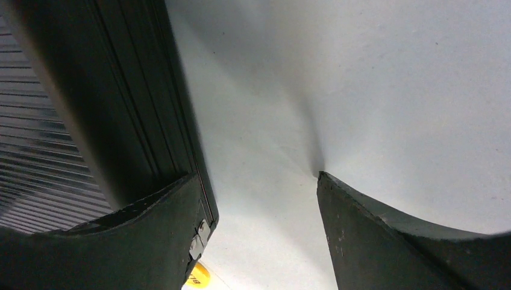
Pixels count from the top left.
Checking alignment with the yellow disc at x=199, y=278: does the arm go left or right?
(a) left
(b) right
(a)

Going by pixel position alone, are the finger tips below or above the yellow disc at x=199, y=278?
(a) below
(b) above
(b)

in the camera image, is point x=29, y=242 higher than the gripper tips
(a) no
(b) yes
(a)

